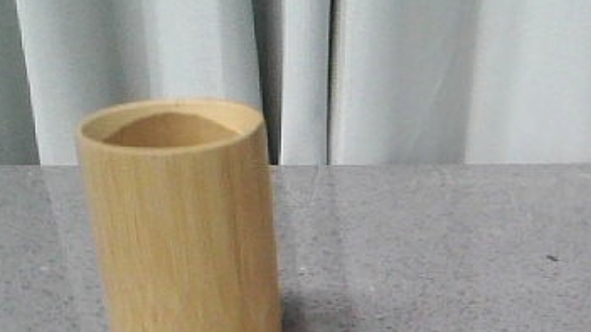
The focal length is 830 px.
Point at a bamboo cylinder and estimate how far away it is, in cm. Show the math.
Location: (174, 171)
Edge pixels: (100, 264), (274, 247)
Size in pixels = √((274 - 100)² + (264 - 247)²) = 175 px
Physical size ≈ 7.4 cm
Distance from the camera = focal length · physical size / size in pixels = 830 · 7.4 / 175 = 35.1 cm
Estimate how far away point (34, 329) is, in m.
0.451
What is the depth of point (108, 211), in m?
0.332
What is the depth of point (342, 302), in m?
0.484
